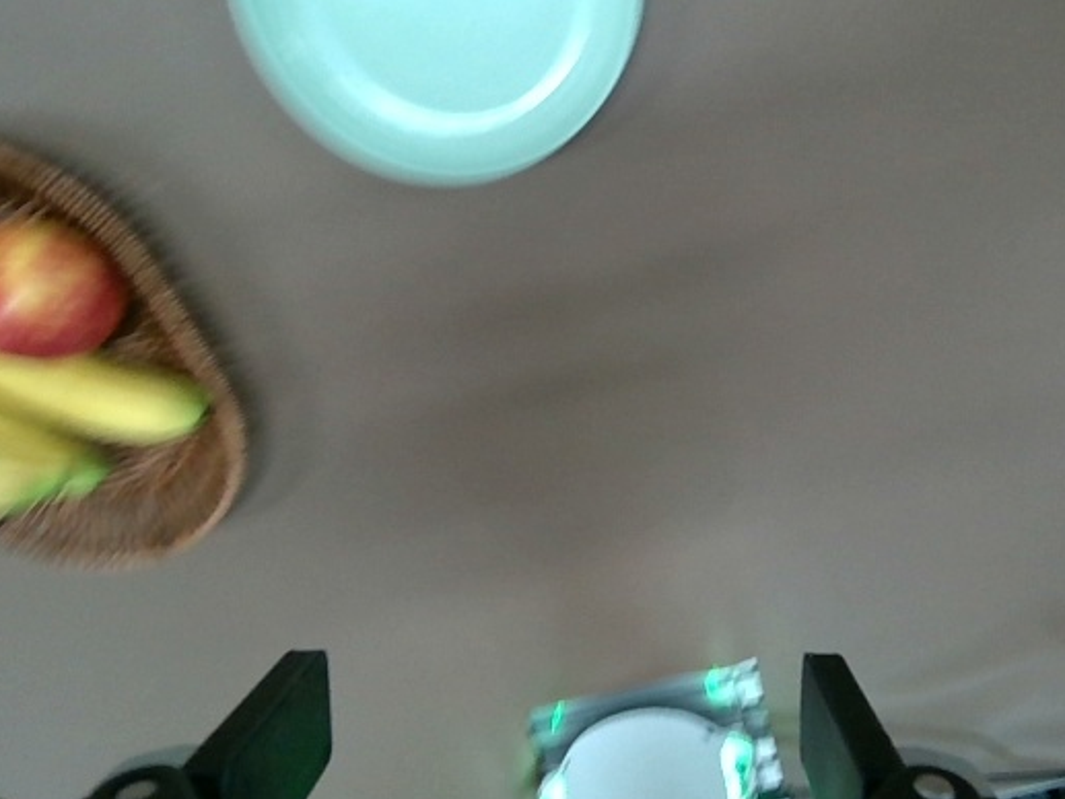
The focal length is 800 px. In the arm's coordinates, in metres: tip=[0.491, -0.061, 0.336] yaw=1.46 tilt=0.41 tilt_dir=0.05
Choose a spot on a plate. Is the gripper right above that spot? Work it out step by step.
Plate: at (435, 15)
Going straight down, the gripper lands at: (555, 198)
Offset right in the image ≈ -0.057 m
Offset up in the image ≈ 0.101 m
Image right, in the arm's axes = (cos(yaw), sin(yaw)) = (cos(1.46), sin(1.46)) = (0.111, 0.994)
Image up, in the arm's axes = (-sin(yaw), cos(yaw)) = (-0.994, 0.111)
Move = offset right × image right + offset up × image up = -0.057 × (0.111, 0.994) + 0.101 × (-0.994, 0.111) = (-0.107, -0.045) m
New position = tip + move = (0.491, -0.061) + (-0.107, -0.045) = (0.384, -0.106) m
Distance to move = √((-0.107)² + (-0.045)²) = 0.116 m
Lined up (within 0.02 m)? 0.116 ≥ 0.02, so no
